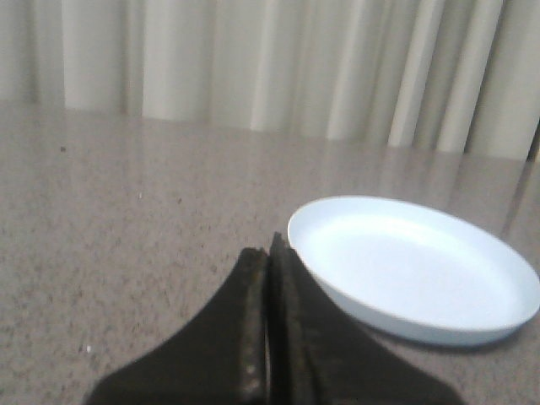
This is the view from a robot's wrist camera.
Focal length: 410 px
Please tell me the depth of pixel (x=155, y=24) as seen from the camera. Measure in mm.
Around 647 millimeters.
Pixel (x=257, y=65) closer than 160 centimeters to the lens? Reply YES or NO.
YES.
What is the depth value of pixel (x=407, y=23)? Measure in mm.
About 660 millimeters.
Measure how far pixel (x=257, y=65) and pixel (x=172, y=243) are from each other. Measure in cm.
approx 42.8 centimeters
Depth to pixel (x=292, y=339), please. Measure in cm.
It's about 7.7 centimeters away.
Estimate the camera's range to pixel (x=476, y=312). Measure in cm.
Roughly 28.3 centimeters from the viewpoint.
